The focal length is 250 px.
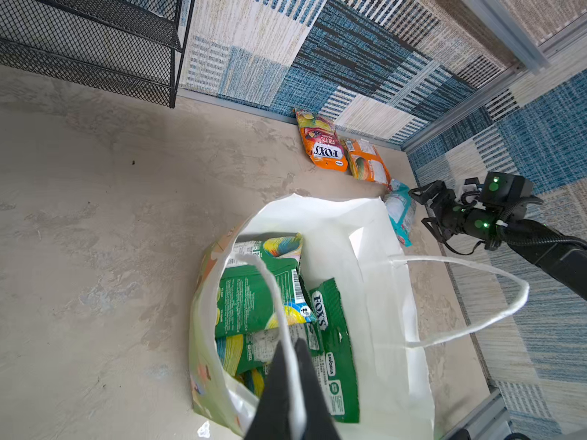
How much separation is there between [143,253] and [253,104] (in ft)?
1.34

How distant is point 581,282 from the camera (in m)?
0.37

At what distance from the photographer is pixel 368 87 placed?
0.63 meters

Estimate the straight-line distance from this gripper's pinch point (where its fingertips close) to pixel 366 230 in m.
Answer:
0.21

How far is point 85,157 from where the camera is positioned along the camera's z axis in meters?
0.37

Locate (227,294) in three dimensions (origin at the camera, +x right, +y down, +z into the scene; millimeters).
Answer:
(-78, 81, 290)

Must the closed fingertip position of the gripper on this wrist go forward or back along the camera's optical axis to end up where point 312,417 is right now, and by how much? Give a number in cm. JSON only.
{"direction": "back", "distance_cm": 3.0}

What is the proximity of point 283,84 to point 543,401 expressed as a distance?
96.1cm

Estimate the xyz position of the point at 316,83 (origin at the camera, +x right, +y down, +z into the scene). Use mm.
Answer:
(54, -308, 581)

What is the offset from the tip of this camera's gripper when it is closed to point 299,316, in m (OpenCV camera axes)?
(0.007, 0.053, 0.184)

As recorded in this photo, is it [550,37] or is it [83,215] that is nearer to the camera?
[83,215]

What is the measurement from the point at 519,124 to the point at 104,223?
37.68 inches

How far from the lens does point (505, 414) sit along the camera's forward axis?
66.8 cm

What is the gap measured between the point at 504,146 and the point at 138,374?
94.2cm

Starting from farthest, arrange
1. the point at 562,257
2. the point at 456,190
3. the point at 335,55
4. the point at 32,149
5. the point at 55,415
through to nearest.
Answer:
the point at 456,190
the point at 335,55
the point at 562,257
the point at 32,149
the point at 55,415

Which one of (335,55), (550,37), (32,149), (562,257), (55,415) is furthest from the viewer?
(550,37)

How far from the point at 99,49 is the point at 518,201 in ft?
2.58

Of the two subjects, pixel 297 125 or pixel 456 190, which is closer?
pixel 297 125

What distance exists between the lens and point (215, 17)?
0.41 metres

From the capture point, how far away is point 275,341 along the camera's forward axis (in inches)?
11.55

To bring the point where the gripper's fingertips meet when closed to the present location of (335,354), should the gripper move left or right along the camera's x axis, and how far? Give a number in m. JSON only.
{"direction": "right", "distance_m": 0.052}

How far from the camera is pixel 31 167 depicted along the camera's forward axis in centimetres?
33.1

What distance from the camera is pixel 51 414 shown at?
27.3 centimetres

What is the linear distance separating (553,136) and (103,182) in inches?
37.81

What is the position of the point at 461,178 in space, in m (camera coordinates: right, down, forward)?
(0.531, -0.124, 0.774)

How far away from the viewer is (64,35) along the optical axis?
1.255ft

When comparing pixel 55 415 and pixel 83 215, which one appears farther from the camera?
pixel 83 215
